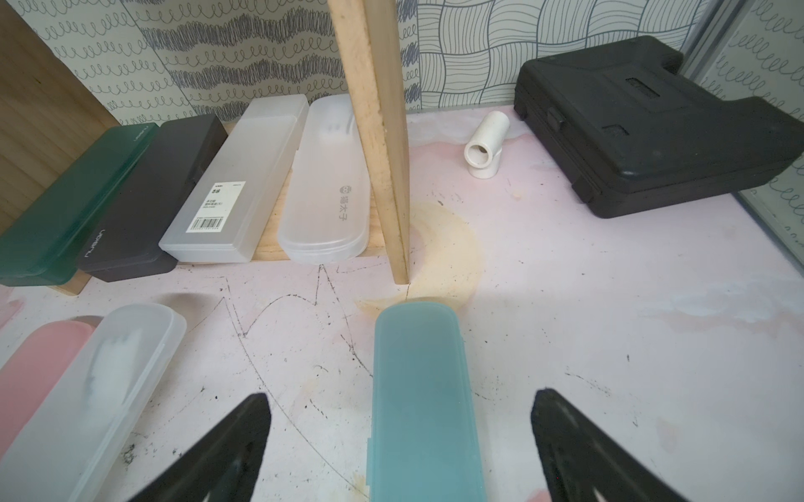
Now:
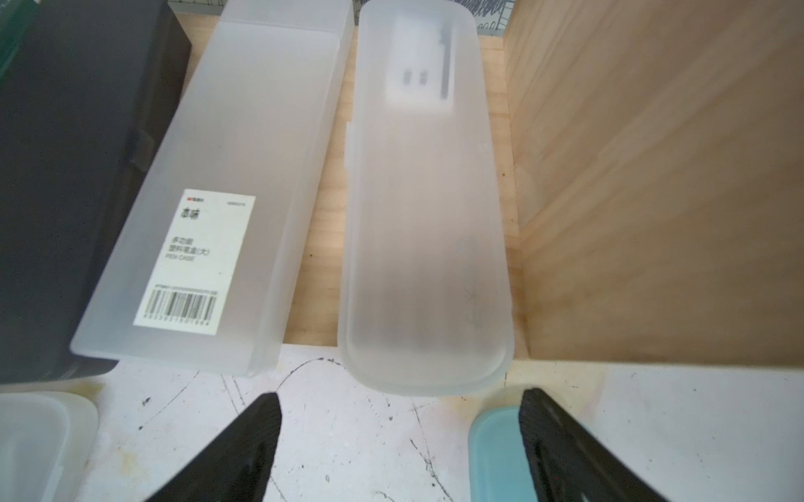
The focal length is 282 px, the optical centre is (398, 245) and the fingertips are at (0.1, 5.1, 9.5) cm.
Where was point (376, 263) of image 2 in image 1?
[299, 201]
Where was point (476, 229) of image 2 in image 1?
[352, 182]
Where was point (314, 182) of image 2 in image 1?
[278, 178]
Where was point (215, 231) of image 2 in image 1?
[226, 196]
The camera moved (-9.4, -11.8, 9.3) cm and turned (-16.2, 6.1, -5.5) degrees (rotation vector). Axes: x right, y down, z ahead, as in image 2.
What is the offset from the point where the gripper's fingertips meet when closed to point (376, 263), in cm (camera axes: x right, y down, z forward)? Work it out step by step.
Same point in image 1: (299, 201)
Lens distortion: small
Without the rotation = (299, 201) rotated by (16.2, -6.1, 5.5) degrees = (261, 96)
Shift in y = 96 − 263 = -167 px
Pixels from centre = 96 − 245 = -149 px
Depth = (focal length × move down − pixels from centre × move ahead) / shift = (282 × (-11.8) − (-149) × 9.3) / (-167) = (-3327.6 − (-1385.7)) / (-167) = -1941.9 / (-167) = 11.6 cm
Right of the camera = (x − centre x) × depth / focal length = (376 − 398) × 11.6 / 282 = -0.9 cm
Down from the camera = (y − centre y) × depth / focal length = (263 − 245) × 11.6 / 282 = 0.7 cm
From the fingertips = (right, down, depth) − fingertips = (-0.9, 0.7, 11.6) − (0.1, 5.1, 9.5) = (-1.0, -4.4, 2.1) cm
Is that point where the fingertips would close? no
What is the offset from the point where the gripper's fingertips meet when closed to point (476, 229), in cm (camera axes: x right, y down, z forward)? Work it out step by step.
Same point in image 1: (352, 182)
Lens distortion: small
Without the rotation = (352, 182) rotated by (16.2, -6.1, 5.5) degrees = (324, 81)
Shift in x = 324 − 476 = -152 px
Pixels from centre = 324 − 398 = -74 px
Depth = (focal length × move right − pixels from centre × move ahead) / shift = (282 × (-9.4) − (-74) × 9.3) / (-152) = (-2650.8 − (-688.2)) / (-152) = -1962.6 / (-152) = 12.9 cm
Right of the camera = (x − centre x) × depth / focal length = (476 − 398) × 12.9 / 282 = 3.6 cm
Down from the camera = (y − centre y) × depth / focal length = (229 − 245) × 12.9 / 282 = -0.7 cm
From the fingertips = (right, down, depth) − fingertips = (3.6, -0.7, 12.9) − (0.1, 5.1, 9.5) = (3.5, -5.8, 3.4) cm
Is that point where the fingertips would close? no
